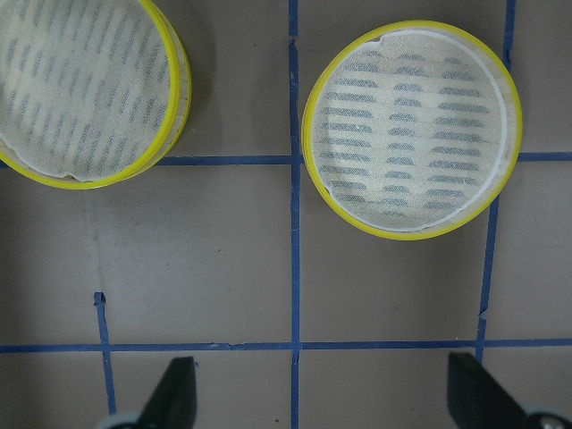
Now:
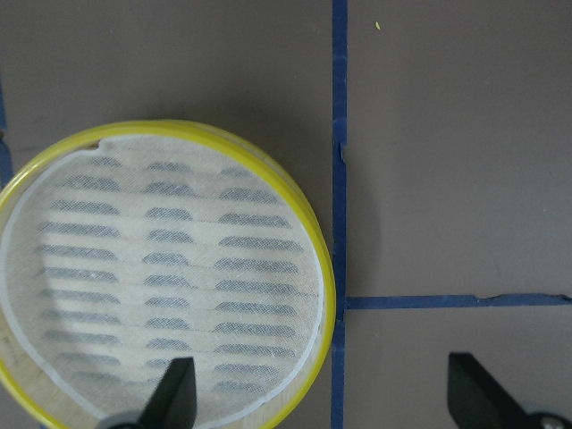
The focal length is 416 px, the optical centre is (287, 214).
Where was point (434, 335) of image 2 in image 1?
[560, 180]
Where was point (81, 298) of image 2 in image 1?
[347, 143]
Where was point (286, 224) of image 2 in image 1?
[481, 94]
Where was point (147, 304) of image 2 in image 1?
[388, 147]
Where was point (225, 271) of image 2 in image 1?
[439, 125]
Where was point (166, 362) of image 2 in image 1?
[396, 187]
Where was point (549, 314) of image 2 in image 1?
out of view
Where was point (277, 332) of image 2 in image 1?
[468, 167]
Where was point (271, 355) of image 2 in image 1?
[463, 183]
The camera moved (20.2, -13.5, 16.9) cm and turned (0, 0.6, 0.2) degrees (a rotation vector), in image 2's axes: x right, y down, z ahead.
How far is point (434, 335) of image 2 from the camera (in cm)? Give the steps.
Same point in image 1: (560, 180)
Lens distortion: small
Corrected for the turn = (560, 180) rotated by (0, -0.6, -0.2) degrees = (554, 179)
Shift in y = 179 - 335 = -156 px
Pixels from centre = 179 - 214 = -35 px
Depth = (focal length · move down - pixels from centre · move ahead) / shift = (416 · (-13.5) - (-35) · 16.9) / (-156) = (-5616 - (-591.5)) / (-156) = -5024.5 / (-156) = 32.2 cm
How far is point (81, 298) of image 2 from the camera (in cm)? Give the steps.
Same point in image 1: (347, 143)
Lens distortion: small
Corrected for the turn = (347, 143) rotated by (0, -0.6, -0.2) degrees = (342, 143)
Shift in x = 342 - 81 = 261 px
Pixels from centre = 342 - 287 = 55 px
Depth = (focal length · move right - pixels from centre · move ahead) / shift = (416 · 20.2 - 55 · 16.9) / 261 = (8403.2 - 929.5) / 261 = 7473.7 / 261 = 28.6 cm
